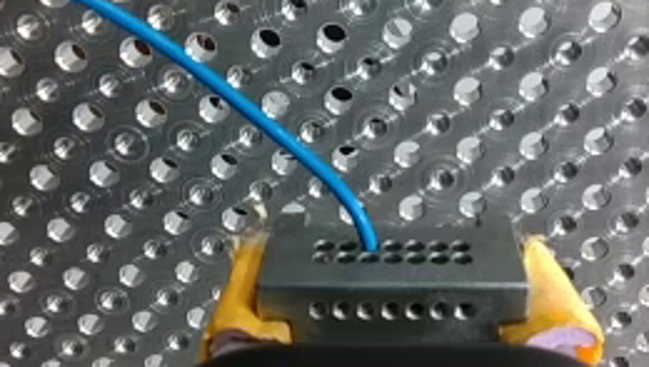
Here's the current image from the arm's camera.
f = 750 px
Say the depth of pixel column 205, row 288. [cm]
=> 27.2
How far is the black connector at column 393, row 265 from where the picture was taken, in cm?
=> 12.0
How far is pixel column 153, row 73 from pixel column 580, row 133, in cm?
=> 13.4
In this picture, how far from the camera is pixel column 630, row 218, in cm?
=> 24.5
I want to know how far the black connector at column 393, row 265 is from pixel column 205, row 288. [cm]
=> 16.3
